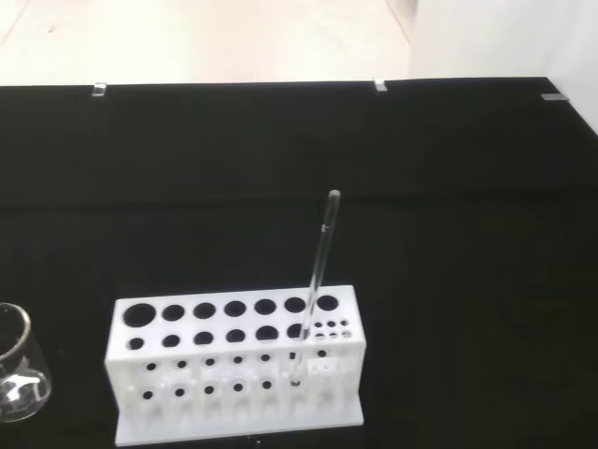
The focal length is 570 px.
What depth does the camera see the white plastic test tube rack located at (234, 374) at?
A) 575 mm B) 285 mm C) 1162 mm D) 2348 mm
A) 575 mm
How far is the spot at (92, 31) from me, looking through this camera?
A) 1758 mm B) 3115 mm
B) 3115 mm
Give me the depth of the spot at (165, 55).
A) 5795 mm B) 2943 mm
B) 2943 mm
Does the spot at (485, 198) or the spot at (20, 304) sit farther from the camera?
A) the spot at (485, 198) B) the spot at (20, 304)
A) the spot at (485, 198)
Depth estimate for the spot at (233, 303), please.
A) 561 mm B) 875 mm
A) 561 mm
